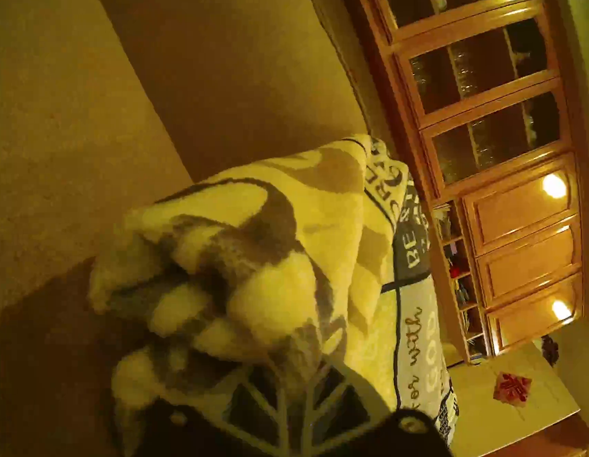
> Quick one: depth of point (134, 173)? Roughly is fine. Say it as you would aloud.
Nineteen centimetres
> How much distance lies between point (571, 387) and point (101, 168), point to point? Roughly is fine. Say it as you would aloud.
Three hundred ninety-four centimetres
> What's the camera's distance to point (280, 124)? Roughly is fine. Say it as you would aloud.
Thirty-eight centimetres
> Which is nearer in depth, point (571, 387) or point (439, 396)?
Point (439, 396)
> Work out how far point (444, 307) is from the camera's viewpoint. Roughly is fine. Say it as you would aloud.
Two hundred thirty-three centimetres
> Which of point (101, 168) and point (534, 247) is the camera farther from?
Point (534, 247)
